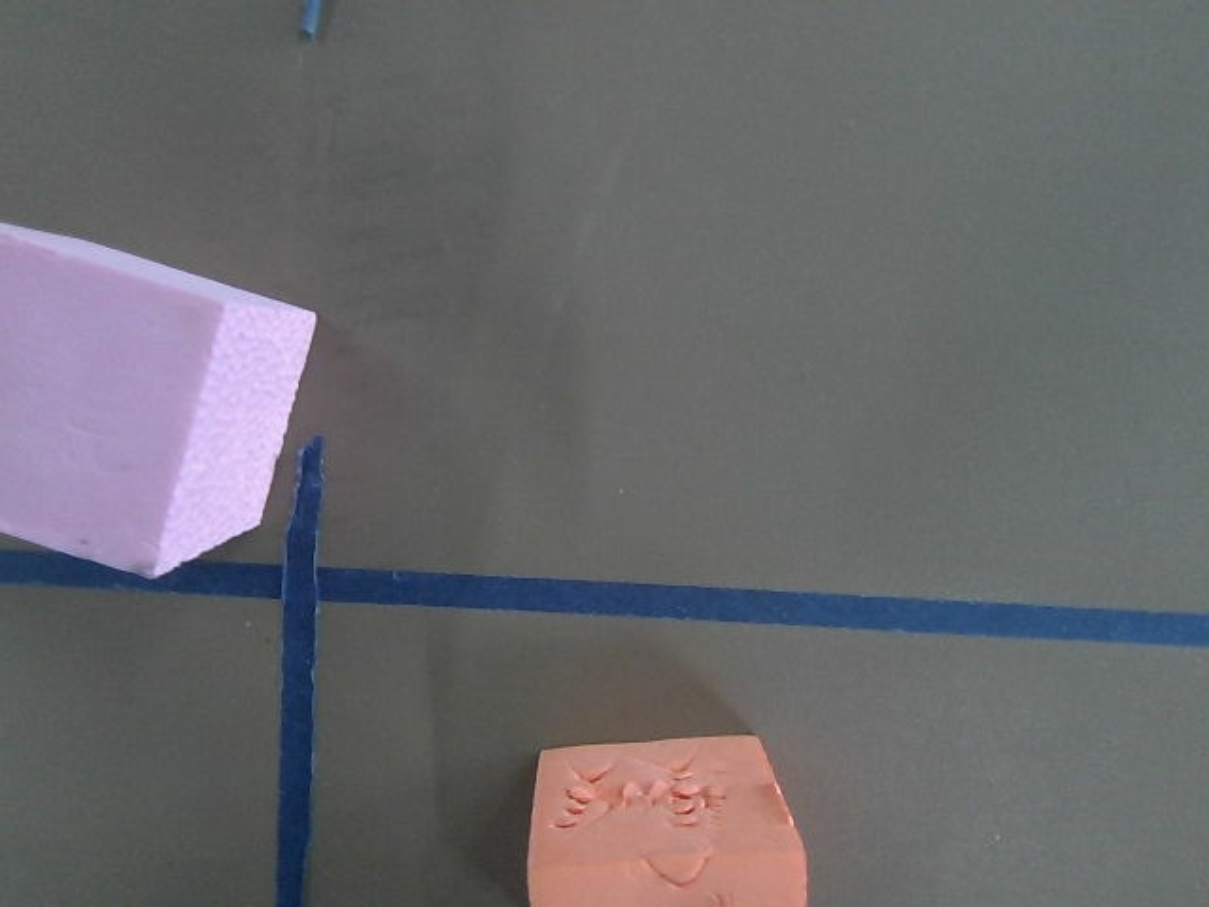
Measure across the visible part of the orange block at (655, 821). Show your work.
True span ≈ 6.2 cm
Edge pixels: (531, 821), (794, 821)
Span in pixels = 794 - 531 = 263 px
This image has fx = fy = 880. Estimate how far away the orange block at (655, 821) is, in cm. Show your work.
Distance from the camera = focal length · true span / span in pixels = 880 · 6.2 / 263 = 20.7 cm
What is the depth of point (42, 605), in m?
0.24
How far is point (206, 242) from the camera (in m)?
0.23
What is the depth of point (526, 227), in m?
0.23
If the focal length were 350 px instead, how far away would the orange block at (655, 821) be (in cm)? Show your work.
Distance from the camera = focal length · true span / span in pixels = 350 · 6.2 / 263 = 8.3 cm
